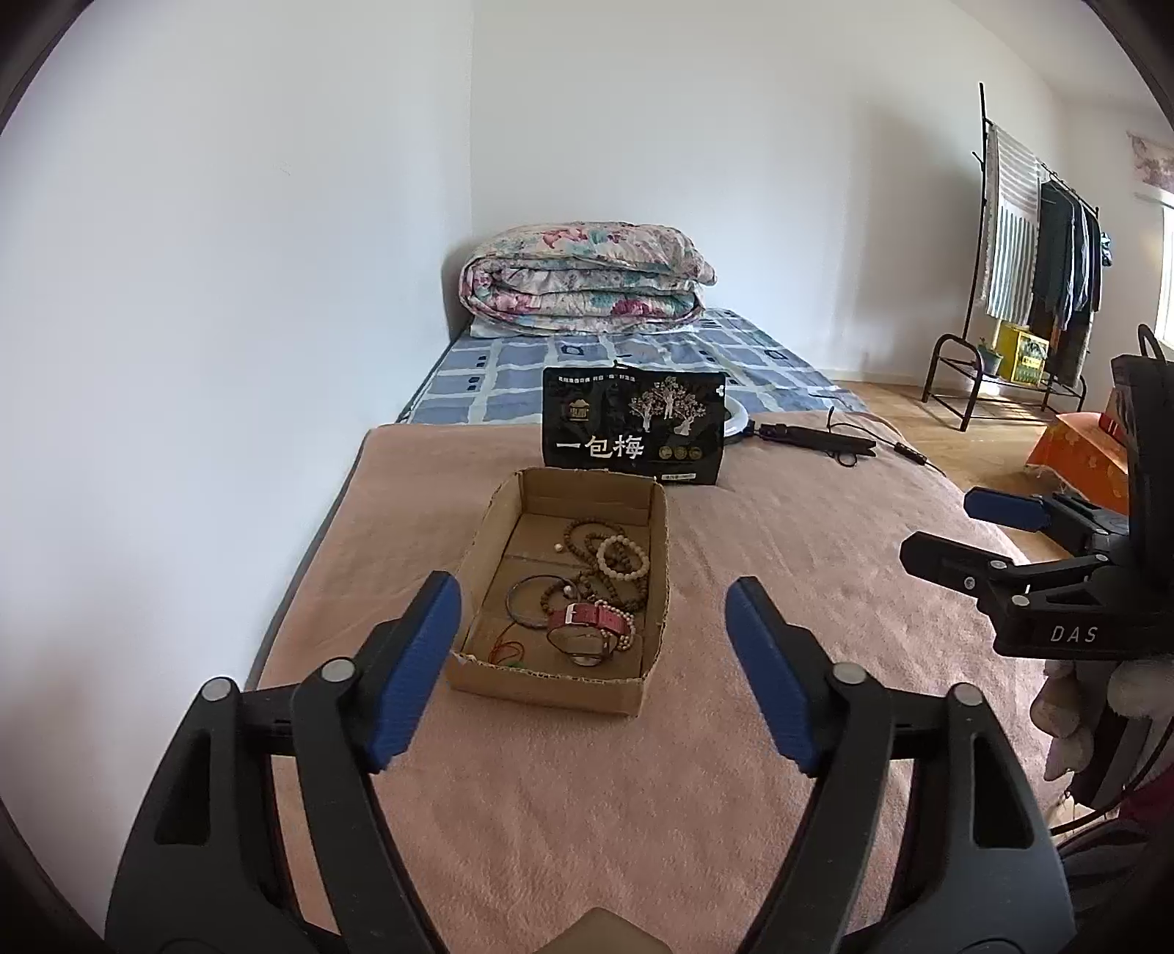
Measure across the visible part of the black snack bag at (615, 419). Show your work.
Actual span ≈ 23.9 cm
Edges: (541, 413), (725, 429)
Span in pixels = sqrt((725 - 541)^2 + (429 - 413)^2) = 185 px
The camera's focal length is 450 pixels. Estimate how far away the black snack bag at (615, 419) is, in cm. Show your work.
Distance = focal length * actual span / span in pixels = 450 * 23.9 / 185 = 58.1 cm
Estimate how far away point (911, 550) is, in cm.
15.1
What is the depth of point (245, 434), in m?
0.357
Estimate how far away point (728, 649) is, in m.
0.367
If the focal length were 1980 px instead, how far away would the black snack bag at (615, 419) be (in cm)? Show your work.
Distance = focal length * actual span / span in pixels = 1980 * 23.9 / 185 = 255.8 cm
